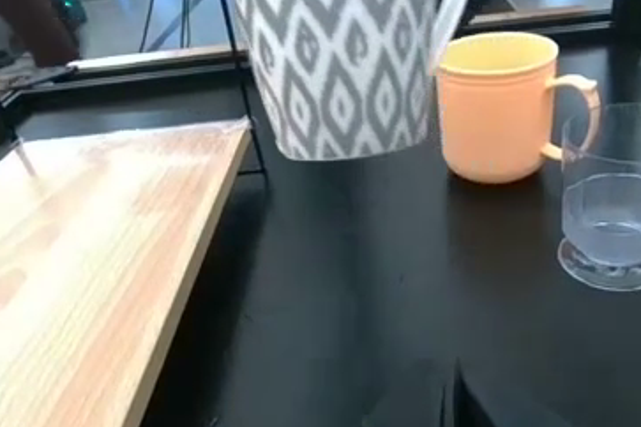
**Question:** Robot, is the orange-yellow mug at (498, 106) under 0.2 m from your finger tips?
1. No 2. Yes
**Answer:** 1. No

